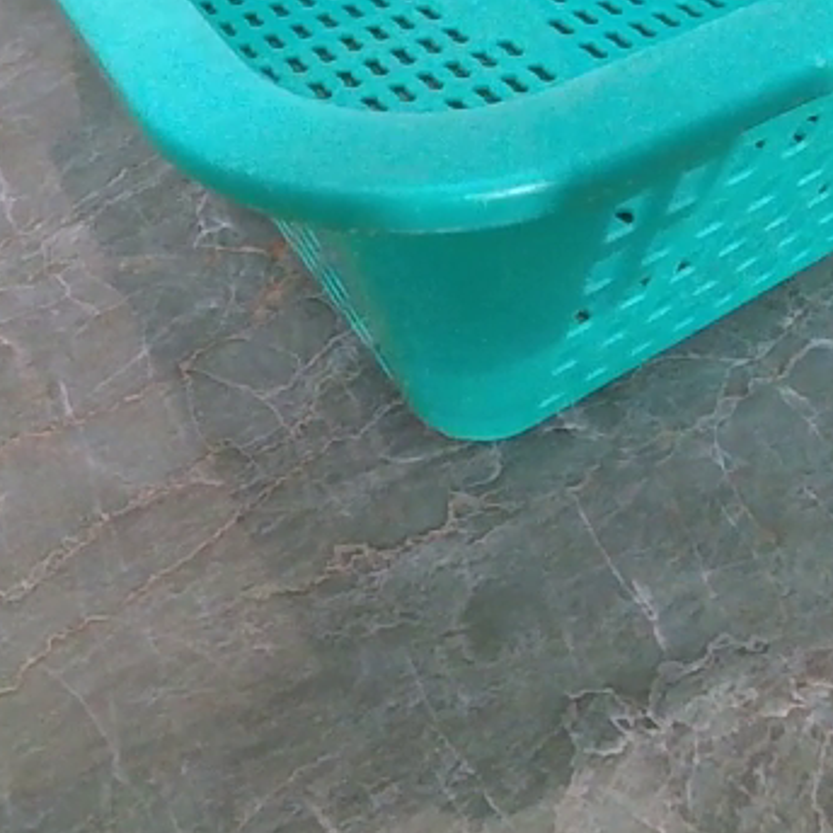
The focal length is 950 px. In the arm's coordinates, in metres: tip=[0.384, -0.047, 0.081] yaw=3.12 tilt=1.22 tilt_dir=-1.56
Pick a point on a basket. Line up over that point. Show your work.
Basket: at (577, 18)
Where the gripper would land: (479, 823)
Error right in the picture: about 0.036 m
Error up in the picture: about 0.215 m
Picture right, in the arm's axes = (cos(yaw), sin(yaw)) = (cos(3.12), sin(3.12)) = (-1.000, 0.022)
Picture up, in the arm's axes = (-sin(yaw), cos(yaw)) = (-0.022, -1.000)
Move = error right * picture right + error up * picture up = 0.036 * (-1.000, 0.022) + 0.215 * (-0.022, -1.000) = (-0.041, -0.214) m
Goal = tip + move = (0.384, -0.047) + (-0.041, -0.214) = (0.343, -0.261) m
Length of the move = sqrt((-0.041)^2 + (-0.214)^2) = 0.218 m
Lined up already (within 0.02 m)? 0.218 >= 0.02, so no
